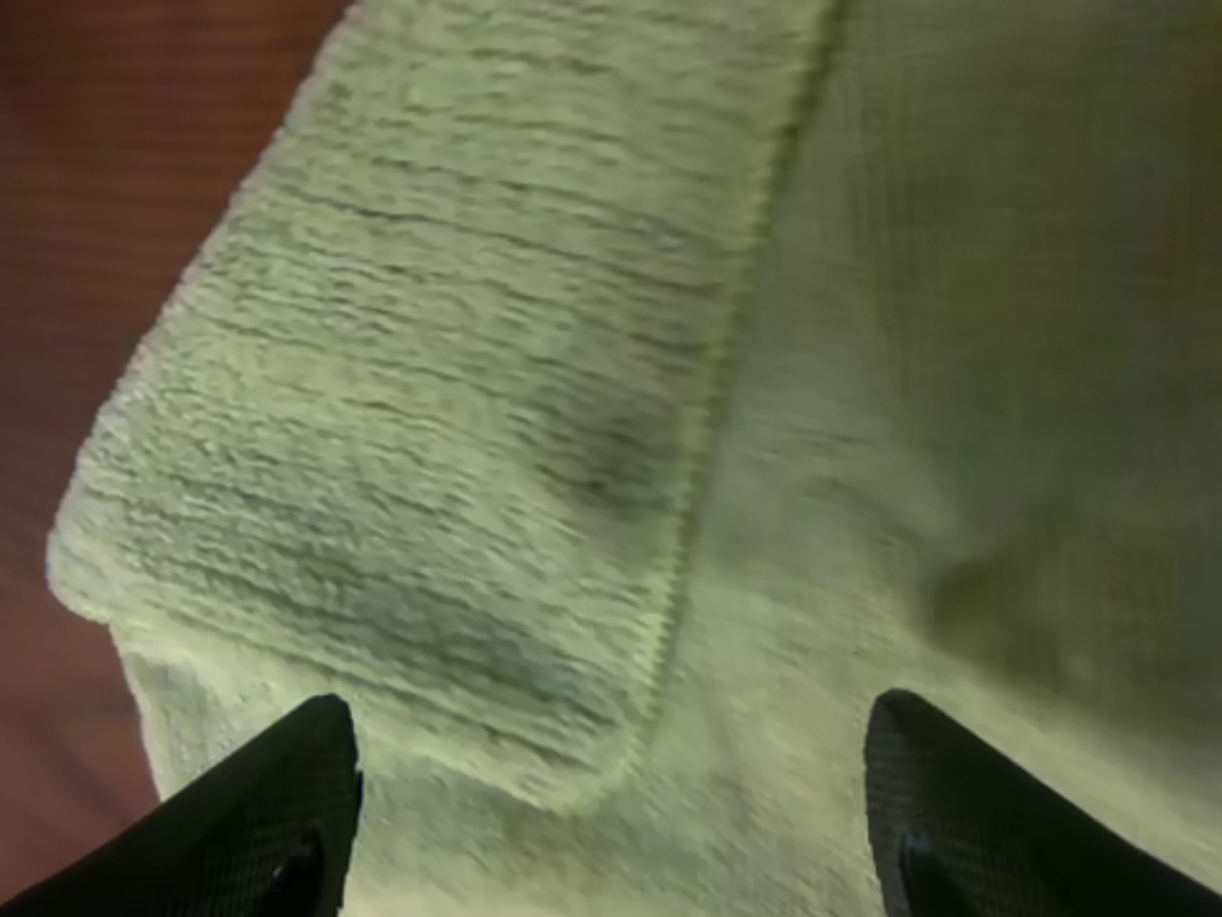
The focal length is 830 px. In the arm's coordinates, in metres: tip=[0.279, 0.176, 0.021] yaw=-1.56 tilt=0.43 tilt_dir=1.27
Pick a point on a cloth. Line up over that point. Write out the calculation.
Cloth: at (991, 383)
Going straight down, the gripper lands at: (687, 629)
Offset right in the image: about 0.036 m
Offset up in the image: about 0.041 m
Image right, in the arm's axes = (cos(yaw), sin(yaw)) = (cos(-1.56), sin(-1.56)) = (0.011, -1.000)
Image up, in the arm's axes = (-sin(yaw), cos(yaw)) = (1.000, 0.011)
Move = offset right * image right + offset up * image up = 0.036 * (0.011, -1.000) + 0.041 * (1.000, 0.011) = (0.041, -0.036) m
Target = tip + move = (0.279, 0.176) + (0.041, -0.036) = (0.320, 0.140) m
Length of the move = sqrt(0.041^2 + (-0.036)^2) = 0.055 m
Already lined up (within 0.02 m)? 0.055 >= 0.02, so no
